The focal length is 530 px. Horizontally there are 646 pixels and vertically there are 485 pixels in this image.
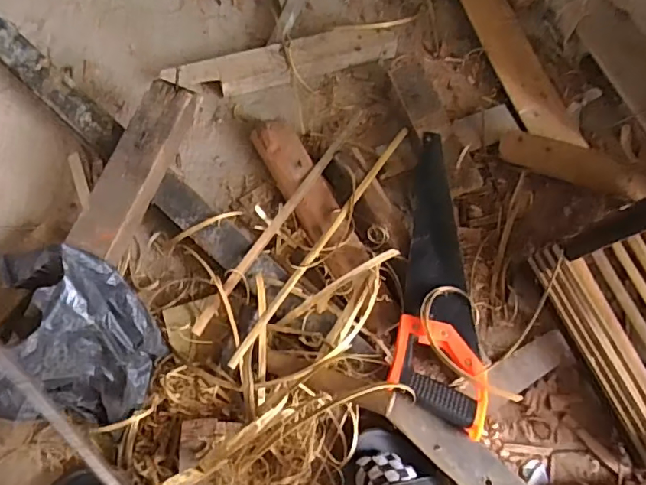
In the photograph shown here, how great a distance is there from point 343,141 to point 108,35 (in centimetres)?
47.0

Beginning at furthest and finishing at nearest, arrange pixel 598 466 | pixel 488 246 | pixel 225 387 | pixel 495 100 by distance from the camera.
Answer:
pixel 495 100
pixel 488 246
pixel 598 466
pixel 225 387

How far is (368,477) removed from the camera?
0.617 m

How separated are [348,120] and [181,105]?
284 mm

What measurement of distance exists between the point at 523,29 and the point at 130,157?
29.20 inches

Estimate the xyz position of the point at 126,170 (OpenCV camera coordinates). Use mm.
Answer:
(-268, -98, 701)

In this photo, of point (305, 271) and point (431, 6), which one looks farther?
point (431, 6)

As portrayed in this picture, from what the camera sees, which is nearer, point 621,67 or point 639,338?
point 639,338

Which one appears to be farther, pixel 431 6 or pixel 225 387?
pixel 431 6

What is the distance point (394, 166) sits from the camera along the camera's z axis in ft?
2.792

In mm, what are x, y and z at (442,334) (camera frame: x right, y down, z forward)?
(152, 118, 688)

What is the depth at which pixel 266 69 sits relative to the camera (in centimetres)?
87.1

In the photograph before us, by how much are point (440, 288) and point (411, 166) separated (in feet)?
0.724

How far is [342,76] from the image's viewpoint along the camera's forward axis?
934mm

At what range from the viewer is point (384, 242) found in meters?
0.747

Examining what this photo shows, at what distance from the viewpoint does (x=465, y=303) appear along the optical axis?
0.713m

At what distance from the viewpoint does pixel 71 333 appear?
1.805 feet

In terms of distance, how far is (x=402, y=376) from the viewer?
0.659 meters

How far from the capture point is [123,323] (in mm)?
618

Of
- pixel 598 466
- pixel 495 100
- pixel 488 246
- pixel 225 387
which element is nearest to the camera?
pixel 225 387

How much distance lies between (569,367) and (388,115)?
18.56 inches

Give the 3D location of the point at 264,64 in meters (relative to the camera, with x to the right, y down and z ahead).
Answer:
(-0.098, -0.295, 0.868)

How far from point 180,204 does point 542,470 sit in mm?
601
